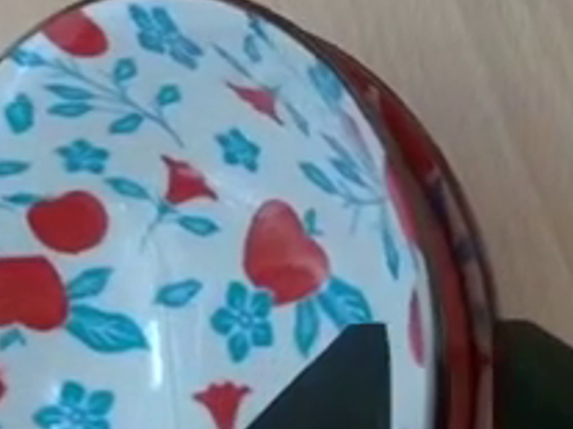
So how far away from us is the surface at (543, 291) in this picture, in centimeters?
17.1 cm, roughly.
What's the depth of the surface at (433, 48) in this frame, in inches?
7.5 in, roughly.
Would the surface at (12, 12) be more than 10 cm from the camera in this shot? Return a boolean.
True
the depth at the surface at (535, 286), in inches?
About 6.8 in from the camera.
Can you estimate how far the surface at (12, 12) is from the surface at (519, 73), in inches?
Best guess: 5.8 in.
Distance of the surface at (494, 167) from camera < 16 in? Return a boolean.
True
